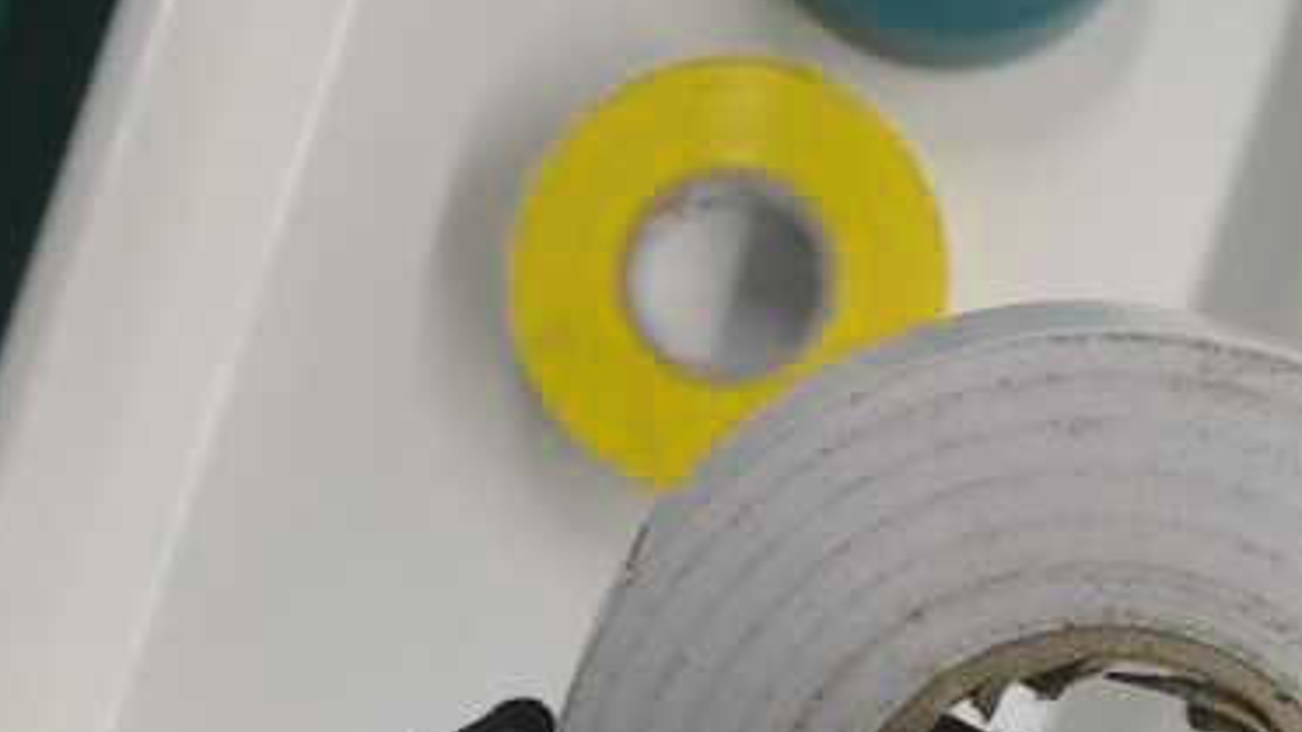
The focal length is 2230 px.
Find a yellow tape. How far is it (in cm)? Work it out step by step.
Location: (691, 120)
Endpoints: (523, 362), (890, 130)
Span in the image = √((890 - 523)² + (362 - 130)²) = 434 px
Real span ≈ 7.4 cm
Depth = focal length × real span / span in the image = 2230 × 7.4 / 434 = 38.0 cm
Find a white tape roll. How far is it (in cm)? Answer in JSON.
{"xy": [1016, 474], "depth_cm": 14.0}
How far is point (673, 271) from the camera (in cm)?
38.5
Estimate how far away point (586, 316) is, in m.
0.38
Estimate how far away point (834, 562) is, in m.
0.14
